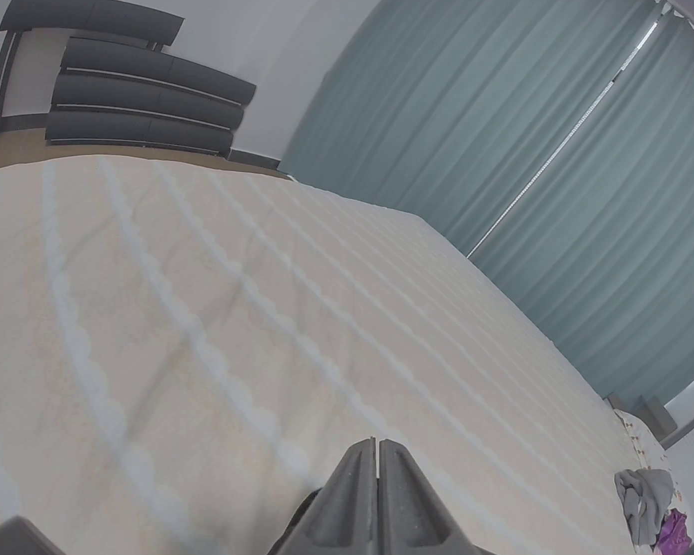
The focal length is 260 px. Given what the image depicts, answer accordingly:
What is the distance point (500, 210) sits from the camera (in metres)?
1.314

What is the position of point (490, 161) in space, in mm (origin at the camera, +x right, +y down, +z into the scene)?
(795, -691, 1306)

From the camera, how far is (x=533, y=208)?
1.207 metres

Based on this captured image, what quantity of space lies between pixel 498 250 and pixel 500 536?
1.469 metres

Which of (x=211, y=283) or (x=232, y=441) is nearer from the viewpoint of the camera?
(x=232, y=441)

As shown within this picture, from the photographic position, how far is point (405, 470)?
65 millimetres

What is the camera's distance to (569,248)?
1.117m

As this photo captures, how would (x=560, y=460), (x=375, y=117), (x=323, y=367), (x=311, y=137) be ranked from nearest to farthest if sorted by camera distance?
(x=323, y=367) < (x=560, y=460) < (x=375, y=117) < (x=311, y=137)

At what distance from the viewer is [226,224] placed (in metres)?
0.313

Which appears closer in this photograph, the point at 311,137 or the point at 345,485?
the point at 345,485

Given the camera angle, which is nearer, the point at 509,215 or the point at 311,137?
the point at 509,215

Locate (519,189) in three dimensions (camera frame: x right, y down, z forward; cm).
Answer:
(94.0, -52.1, 123.7)

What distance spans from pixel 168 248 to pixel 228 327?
0.109 metres

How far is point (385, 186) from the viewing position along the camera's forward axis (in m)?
1.699

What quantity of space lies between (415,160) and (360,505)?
5.755 ft

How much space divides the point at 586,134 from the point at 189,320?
1.784 meters

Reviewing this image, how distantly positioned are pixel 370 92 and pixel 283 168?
3.089 ft

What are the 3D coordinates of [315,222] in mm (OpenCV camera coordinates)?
(-57, -98, 466)

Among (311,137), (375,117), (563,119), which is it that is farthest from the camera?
(311,137)

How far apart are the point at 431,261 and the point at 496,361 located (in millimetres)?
356

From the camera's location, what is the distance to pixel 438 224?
1530mm

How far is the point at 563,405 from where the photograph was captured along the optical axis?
45.8 cm

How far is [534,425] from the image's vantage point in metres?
0.314
